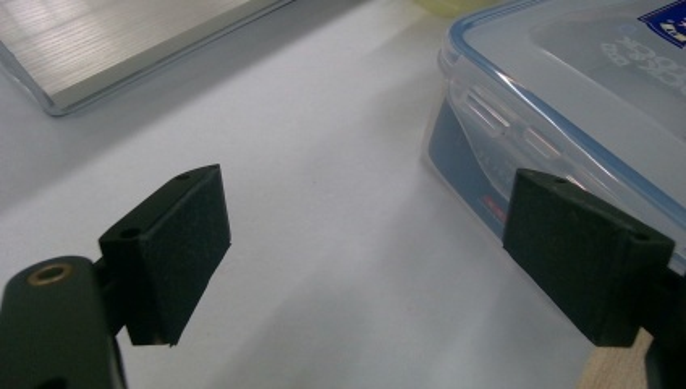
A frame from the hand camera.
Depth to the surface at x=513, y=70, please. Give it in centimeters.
Somewhere near 12.4 cm.
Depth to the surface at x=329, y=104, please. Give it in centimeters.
Somewhere near 20.8 cm.
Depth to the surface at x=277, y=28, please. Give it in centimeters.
Somewhere near 25.3 cm.
